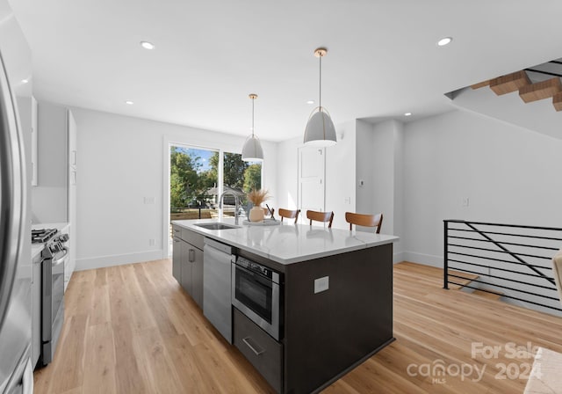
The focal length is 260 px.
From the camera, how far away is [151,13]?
1906 mm

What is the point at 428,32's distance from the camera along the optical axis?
2066 mm

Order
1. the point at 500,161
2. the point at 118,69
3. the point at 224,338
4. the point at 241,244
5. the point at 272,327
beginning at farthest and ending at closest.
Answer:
the point at 500,161 > the point at 118,69 > the point at 224,338 > the point at 241,244 > the point at 272,327

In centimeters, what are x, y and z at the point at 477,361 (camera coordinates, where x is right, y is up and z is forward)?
(138, -115, 184)

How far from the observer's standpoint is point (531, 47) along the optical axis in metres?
2.24

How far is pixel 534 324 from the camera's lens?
231cm

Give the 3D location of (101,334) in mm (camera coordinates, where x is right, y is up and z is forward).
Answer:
(-1491, -1141, 2166)

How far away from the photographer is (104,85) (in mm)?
3148

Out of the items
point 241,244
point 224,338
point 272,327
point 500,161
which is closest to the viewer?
point 272,327

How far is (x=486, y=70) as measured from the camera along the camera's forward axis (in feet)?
8.71

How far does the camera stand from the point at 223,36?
7.11 feet

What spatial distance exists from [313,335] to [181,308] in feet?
5.53

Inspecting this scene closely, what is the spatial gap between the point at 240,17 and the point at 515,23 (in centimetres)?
204

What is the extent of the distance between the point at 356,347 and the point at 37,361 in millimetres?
2135

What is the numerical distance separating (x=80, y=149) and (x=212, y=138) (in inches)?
85.0

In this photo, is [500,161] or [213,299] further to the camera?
[500,161]

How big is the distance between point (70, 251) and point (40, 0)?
276 cm

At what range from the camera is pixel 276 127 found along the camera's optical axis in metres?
5.01

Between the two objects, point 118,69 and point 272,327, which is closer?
point 272,327

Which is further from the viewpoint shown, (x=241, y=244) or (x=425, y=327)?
(x=425, y=327)

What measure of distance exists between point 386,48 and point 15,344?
2.84m

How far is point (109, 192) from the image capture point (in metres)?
4.16

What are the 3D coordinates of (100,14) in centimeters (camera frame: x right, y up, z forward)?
(-133, 134, 192)
